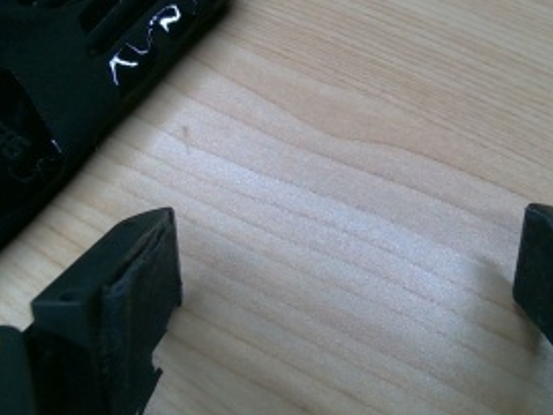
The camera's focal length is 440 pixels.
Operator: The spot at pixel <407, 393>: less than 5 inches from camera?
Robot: Yes.
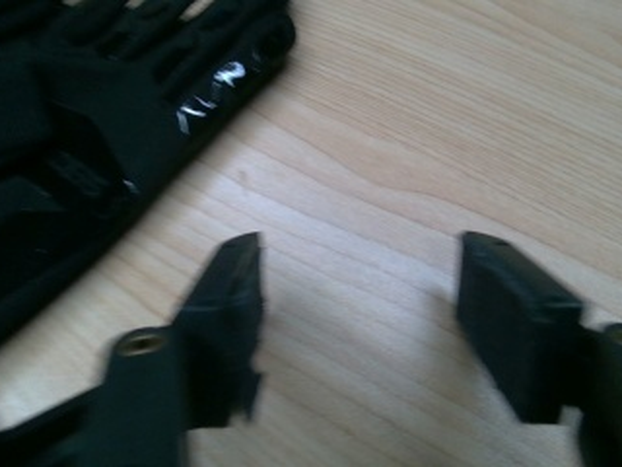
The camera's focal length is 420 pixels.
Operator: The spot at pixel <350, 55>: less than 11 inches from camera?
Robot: Yes.
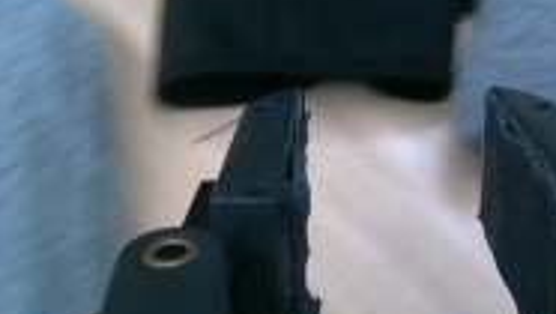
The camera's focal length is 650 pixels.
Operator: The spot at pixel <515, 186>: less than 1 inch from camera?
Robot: No.
